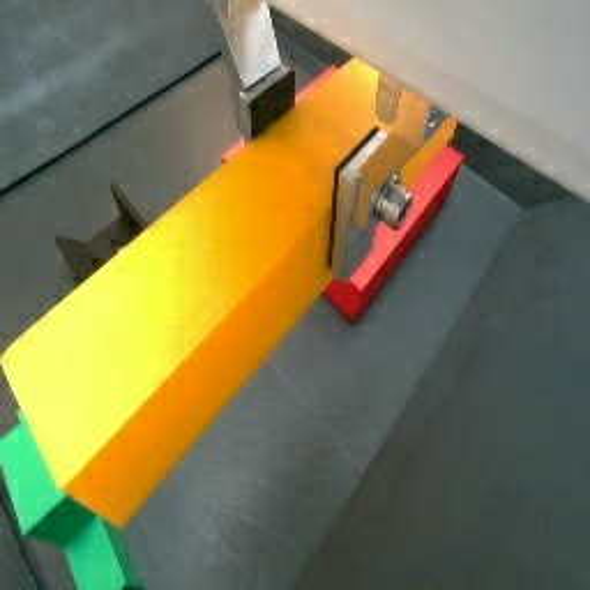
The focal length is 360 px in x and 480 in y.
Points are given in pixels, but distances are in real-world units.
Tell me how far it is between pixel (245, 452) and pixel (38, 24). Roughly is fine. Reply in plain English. The distance is about 0.54 m.
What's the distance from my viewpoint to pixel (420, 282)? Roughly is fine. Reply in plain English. That's 0.46 m.
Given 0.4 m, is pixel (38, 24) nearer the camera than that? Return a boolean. false
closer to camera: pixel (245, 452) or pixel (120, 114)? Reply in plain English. Pixel (245, 452), by the look of it.
